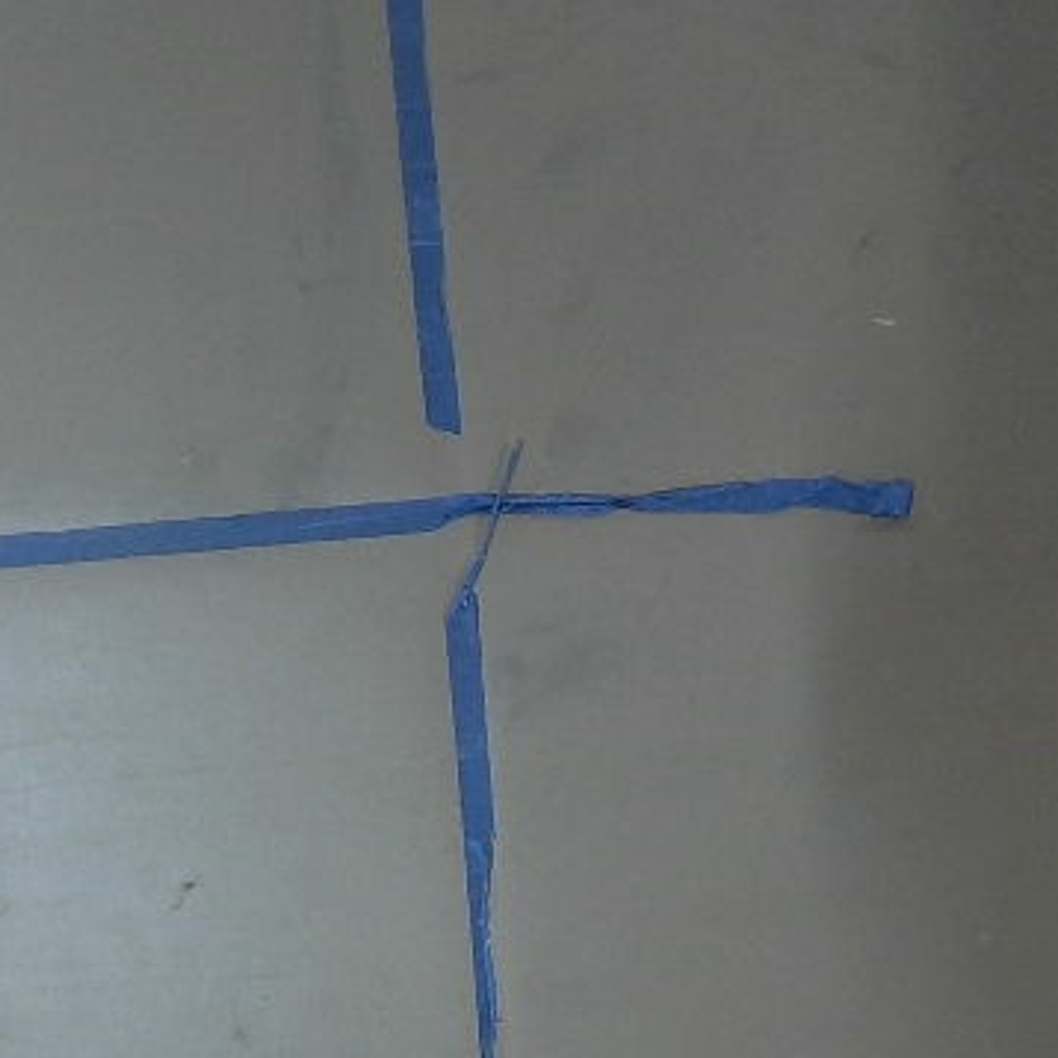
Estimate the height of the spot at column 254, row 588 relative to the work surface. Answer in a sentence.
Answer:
The spot at column 254, row 588 is 0 millimetres above the work surface.
